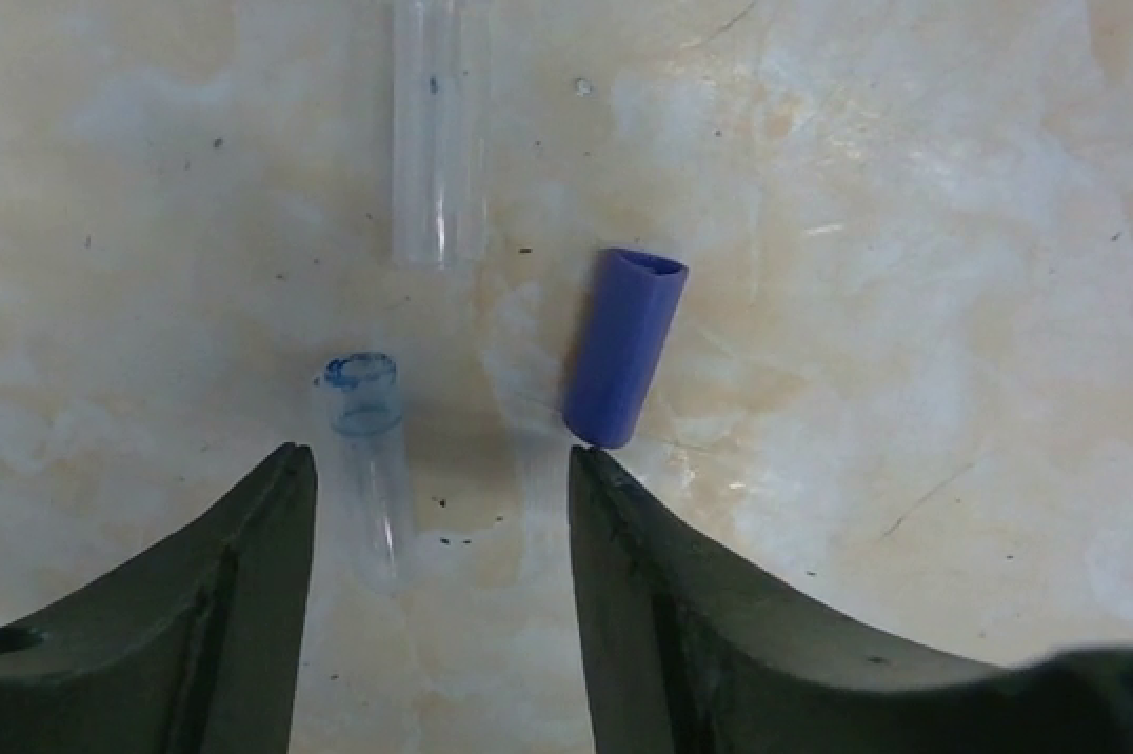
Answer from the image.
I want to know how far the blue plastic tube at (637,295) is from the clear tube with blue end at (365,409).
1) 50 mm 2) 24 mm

1

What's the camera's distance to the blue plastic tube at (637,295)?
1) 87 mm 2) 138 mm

2

